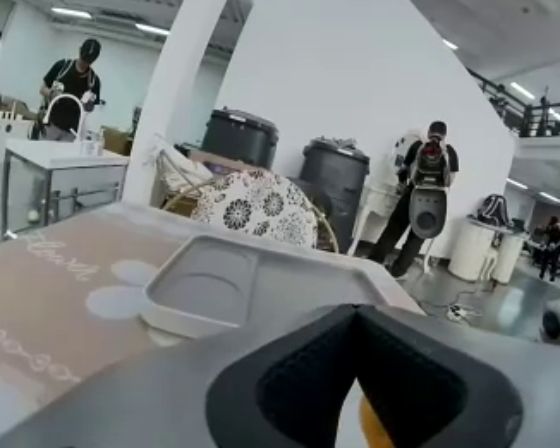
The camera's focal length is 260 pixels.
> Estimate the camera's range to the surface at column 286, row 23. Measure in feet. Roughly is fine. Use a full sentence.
The surface at column 286, row 23 appears at a camera distance of 7 feet.
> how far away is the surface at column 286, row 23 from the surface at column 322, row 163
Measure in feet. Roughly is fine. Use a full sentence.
The vector from the surface at column 322, row 163 to the surface at column 286, row 23 has a length of 6 feet.
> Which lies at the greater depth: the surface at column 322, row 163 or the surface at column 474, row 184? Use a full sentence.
Of the surface at column 322, row 163 and the surface at column 474, row 184, the camera is farther from the surface at column 474, row 184.
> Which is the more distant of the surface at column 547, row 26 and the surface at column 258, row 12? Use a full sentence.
Between the surface at column 547, row 26 and the surface at column 258, row 12, the more distant from the lens is the surface at column 547, row 26.
